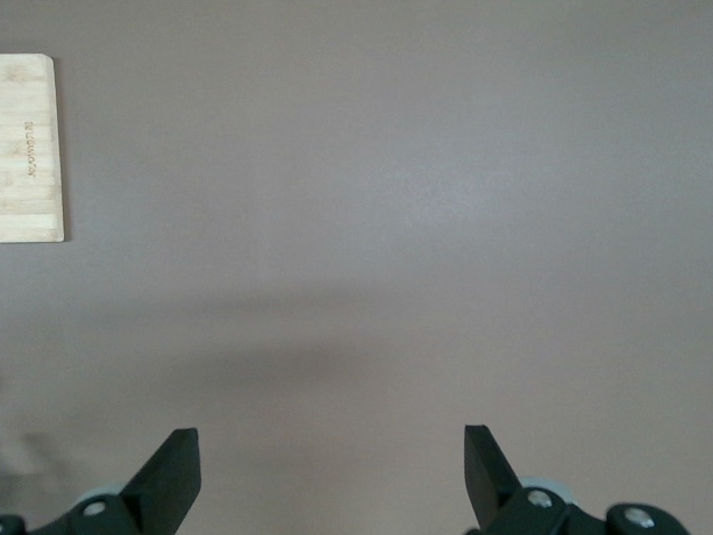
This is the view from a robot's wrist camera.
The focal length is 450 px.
Tell me the distance from the camera to the spot at 525,222.
a: 116.5 cm b: 232.9 cm c: 465.5 cm d: 58.3 cm
Answer: d
I want to know how far the spot at 697,93 is from the spot at 334,284.
a: 89.4 cm b: 259.2 cm c: 152.2 cm d: 52.5 cm
Answer: d
Please tell me the depth of the spot at 654,375 as seen from the camera.
a: 392.3 cm b: 208.7 cm c: 111.0 cm d: 59.1 cm
Answer: d
Compute the depth of the spot at 563,222 in camera coordinates.
a: 16.1 cm b: 30.6 cm c: 110.6 cm d: 58.1 cm
Answer: d
Calculate the distance from the spot at 654,375 to the spot at 525,222.
a: 73.6 cm b: 27.0 cm c: 44.6 cm d: 16.4 cm
Answer: b
